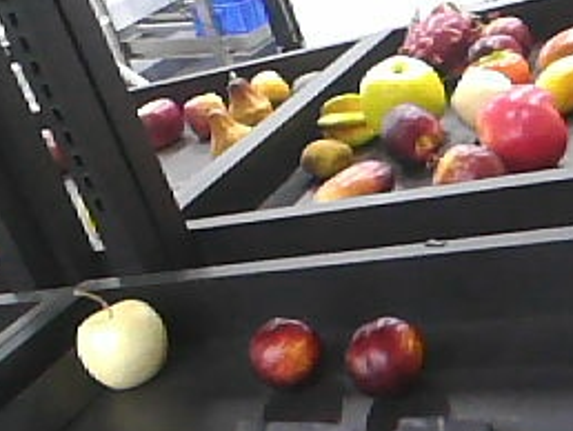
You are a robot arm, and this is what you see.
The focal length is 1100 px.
Any idea how wide the fruit at (385,354) is? Use mm. A rough figure will do. Leave out the unit. -> 64
Report the depth value at the fruit at (385,354). Use mm. A rough figure will do. Leave out the unit. -> 840
